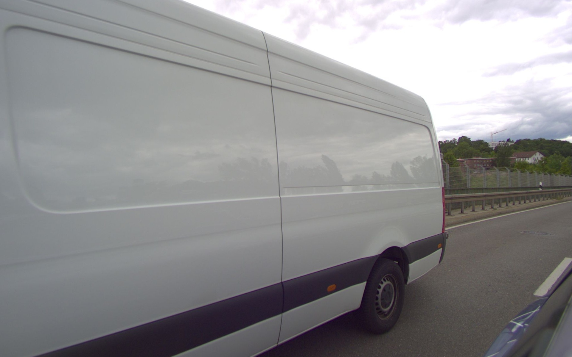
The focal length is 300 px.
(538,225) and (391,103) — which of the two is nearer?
(391,103)

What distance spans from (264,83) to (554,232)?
416 inches

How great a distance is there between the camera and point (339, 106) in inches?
104

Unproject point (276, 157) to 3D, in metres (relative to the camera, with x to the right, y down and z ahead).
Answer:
(-0.04, -0.12, 2.03)

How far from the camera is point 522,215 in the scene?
41.6 feet

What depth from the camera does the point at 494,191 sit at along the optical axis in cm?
1705

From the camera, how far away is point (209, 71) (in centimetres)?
175

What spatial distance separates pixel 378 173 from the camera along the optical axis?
2905mm

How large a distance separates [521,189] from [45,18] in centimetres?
2240

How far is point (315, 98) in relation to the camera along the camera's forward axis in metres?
2.47

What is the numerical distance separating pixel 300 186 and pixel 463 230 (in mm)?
8577

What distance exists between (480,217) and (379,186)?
1140 centimetres

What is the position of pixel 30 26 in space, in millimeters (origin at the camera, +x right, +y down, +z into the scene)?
(-1092, -623, 1285)

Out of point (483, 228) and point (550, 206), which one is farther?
point (550, 206)

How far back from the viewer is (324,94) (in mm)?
2516

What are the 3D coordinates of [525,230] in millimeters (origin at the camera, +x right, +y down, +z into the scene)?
(7220, 1591, 8768)

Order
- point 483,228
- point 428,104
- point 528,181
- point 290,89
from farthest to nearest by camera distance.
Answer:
point 528,181, point 483,228, point 428,104, point 290,89

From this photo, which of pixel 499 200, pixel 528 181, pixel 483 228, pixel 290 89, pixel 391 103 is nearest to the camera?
pixel 290 89

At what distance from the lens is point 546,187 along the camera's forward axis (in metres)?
24.9

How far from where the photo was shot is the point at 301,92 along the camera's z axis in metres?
2.34

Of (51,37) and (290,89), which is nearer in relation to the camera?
(51,37)

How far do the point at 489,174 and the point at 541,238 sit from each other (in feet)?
36.7

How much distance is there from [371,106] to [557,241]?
7.63m
